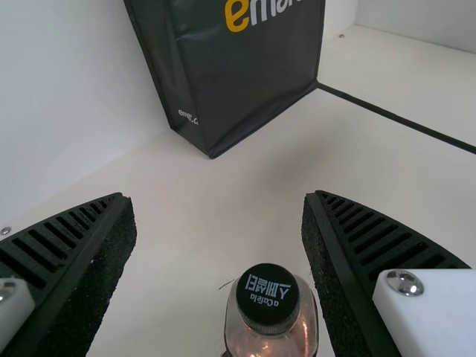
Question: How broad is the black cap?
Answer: 1.4 in

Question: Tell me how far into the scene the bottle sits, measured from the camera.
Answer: 6.5 in

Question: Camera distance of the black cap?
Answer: 6.8 in

